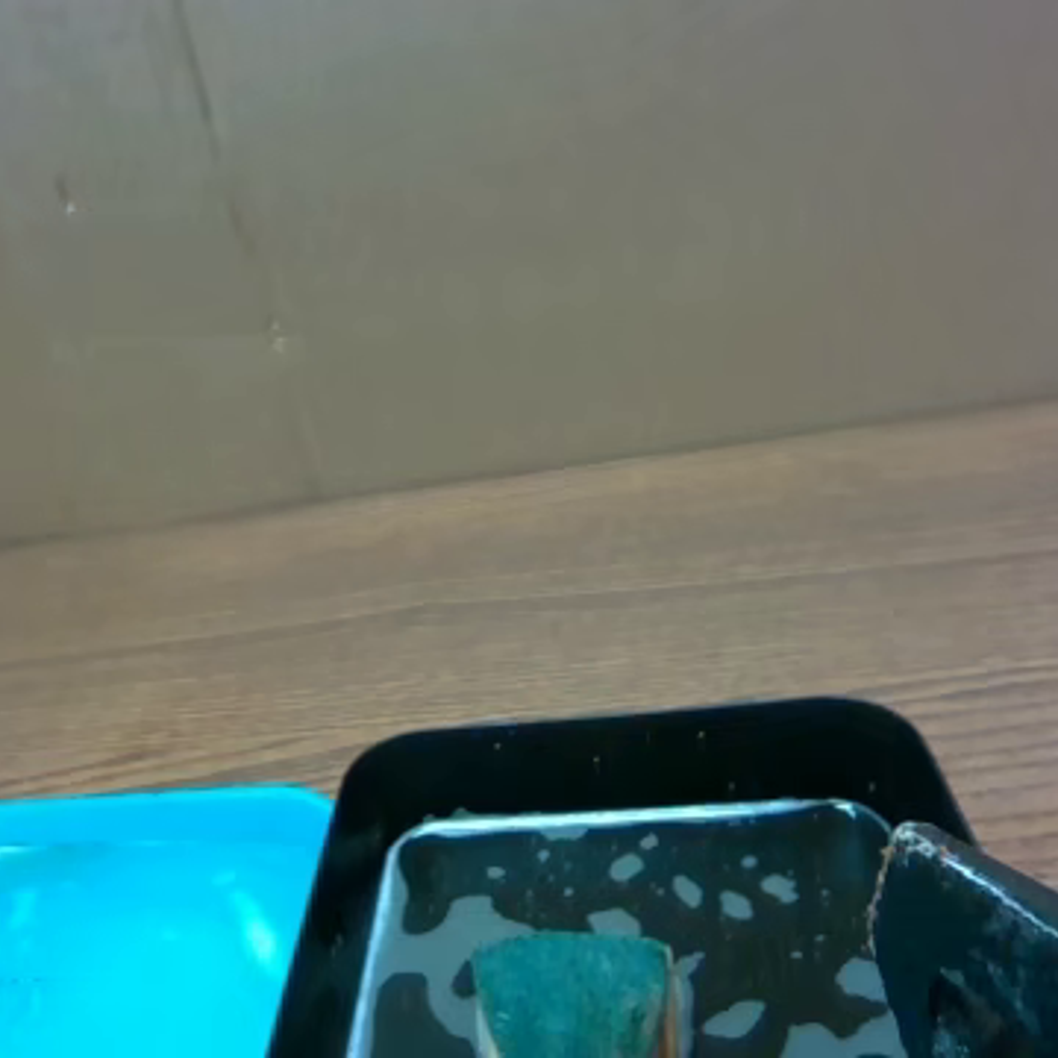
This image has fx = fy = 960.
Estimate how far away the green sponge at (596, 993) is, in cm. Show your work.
True size ≈ 5.2 cm
Opposite edges: (474, 993), (674, 993)
Apparent size = 674 − 474 = 200 px
Depth = focal length × true size ÷ apparent size = 960 × 5.2 ÷ 200 = 25.0 cm
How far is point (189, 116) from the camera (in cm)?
54.7
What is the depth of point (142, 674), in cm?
50.4
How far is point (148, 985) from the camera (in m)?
0.31
